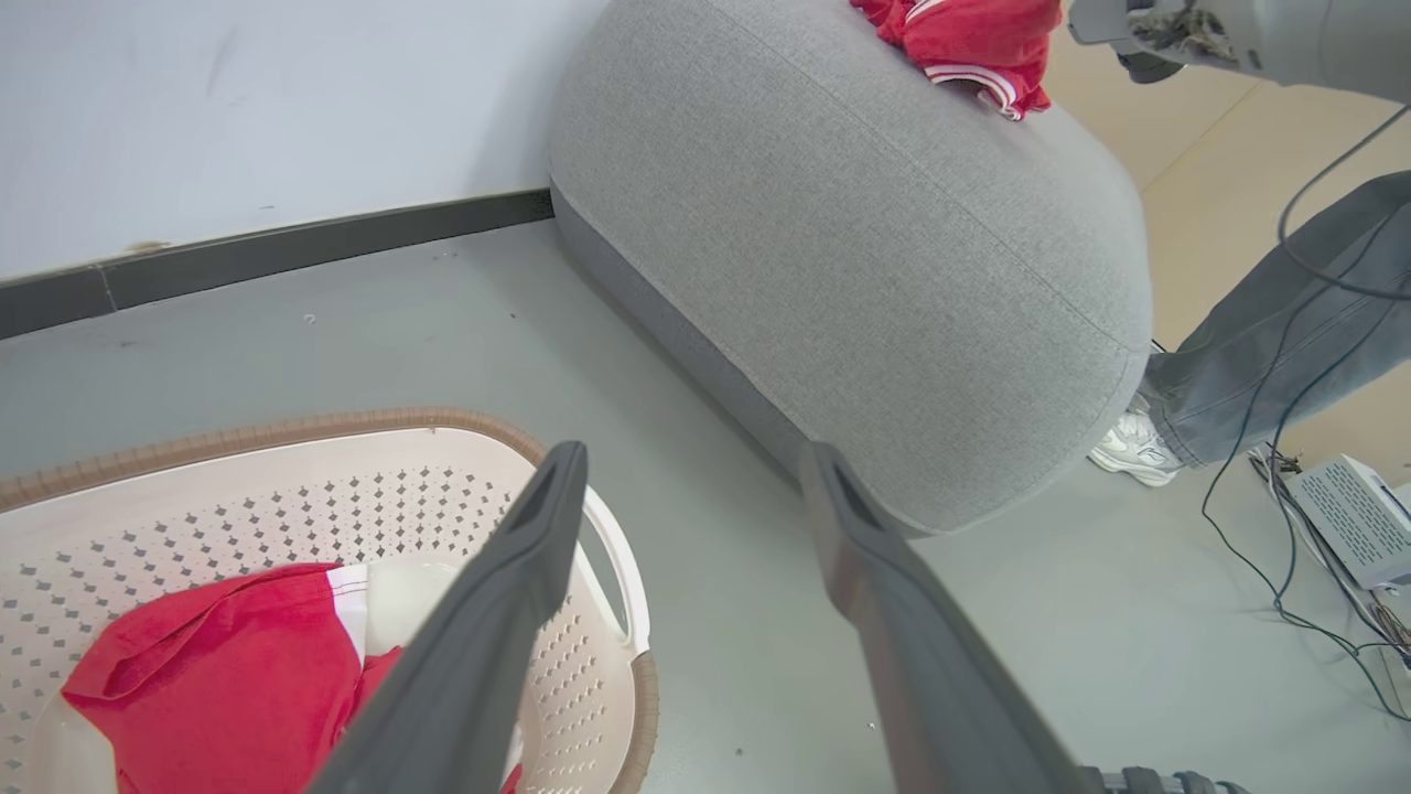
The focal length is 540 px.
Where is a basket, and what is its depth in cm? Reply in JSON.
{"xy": [330, 425], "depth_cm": 26.3}
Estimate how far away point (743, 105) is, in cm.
40.5
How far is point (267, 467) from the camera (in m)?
0.254
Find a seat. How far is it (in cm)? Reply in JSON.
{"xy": [859, 255], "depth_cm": 39.3}
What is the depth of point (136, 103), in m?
0.316
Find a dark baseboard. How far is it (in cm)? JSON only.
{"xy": [309, 249], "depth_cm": 48.5}
